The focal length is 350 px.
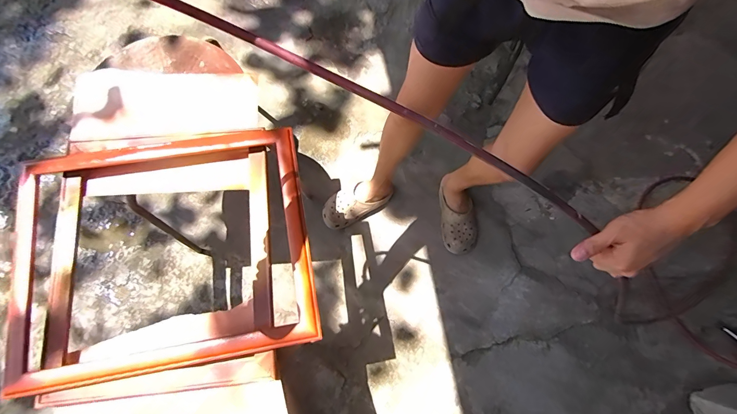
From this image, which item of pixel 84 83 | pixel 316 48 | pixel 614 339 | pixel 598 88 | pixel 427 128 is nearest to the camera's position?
pixel 427 128

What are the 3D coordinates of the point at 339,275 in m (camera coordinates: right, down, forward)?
(-0.097, 0.219, 1.101)

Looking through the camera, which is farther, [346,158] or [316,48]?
[316,48]

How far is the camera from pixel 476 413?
101.2 cm

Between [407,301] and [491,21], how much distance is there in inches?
31.88

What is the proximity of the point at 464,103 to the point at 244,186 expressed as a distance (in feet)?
3.077

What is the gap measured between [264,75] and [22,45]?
0.974m

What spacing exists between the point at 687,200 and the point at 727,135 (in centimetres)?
126.0

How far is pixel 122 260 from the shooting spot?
3.586 ft

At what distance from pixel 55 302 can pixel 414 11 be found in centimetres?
144.5

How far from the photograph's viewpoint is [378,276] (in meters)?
1.115

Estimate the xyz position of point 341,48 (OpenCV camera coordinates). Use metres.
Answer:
(-0.109, -0.626, 1.365)

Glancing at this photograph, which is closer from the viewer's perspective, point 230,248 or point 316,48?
point 230,248

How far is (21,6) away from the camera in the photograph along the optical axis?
1332mm

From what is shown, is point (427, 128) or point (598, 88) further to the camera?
point (598, 88)

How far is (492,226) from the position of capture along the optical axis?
1.174 meters

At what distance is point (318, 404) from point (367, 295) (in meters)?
0.344

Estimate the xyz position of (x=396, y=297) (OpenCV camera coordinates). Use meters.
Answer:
(0.086, 0.289, 1.100)

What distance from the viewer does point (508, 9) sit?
1.674 feet

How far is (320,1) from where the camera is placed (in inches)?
56.22

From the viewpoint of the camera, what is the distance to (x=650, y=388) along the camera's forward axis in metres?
1.071

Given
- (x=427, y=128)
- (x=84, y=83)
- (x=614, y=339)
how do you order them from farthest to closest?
(x=614, y=339), (x=84, y=83), (x=427, y=128)

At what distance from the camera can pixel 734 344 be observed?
107.9cm
